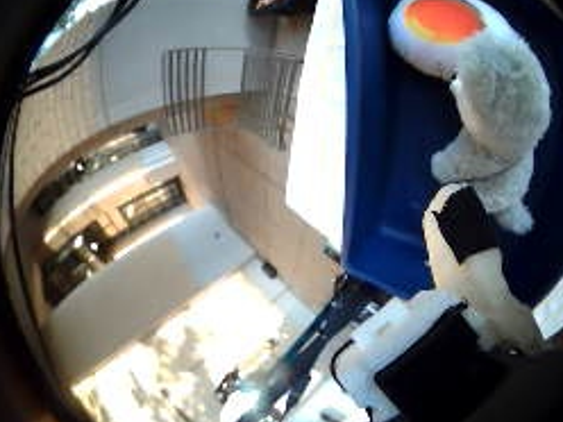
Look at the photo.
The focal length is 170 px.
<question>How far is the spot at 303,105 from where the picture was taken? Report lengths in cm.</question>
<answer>I'd estimate 25.2 cm.</answer>
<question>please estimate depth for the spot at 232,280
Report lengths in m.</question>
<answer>About 3.133 m.</answer>
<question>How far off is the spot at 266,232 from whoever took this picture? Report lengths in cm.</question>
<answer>Maybe 260.3 cm.</answer>
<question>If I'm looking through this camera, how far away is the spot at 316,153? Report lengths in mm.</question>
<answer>It's roughly 278 mm from the lens.</answer>
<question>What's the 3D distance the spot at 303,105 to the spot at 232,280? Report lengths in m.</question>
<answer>Approximately 3.381 m.</answer>
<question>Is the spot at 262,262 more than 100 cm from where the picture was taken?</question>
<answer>yes</answer>
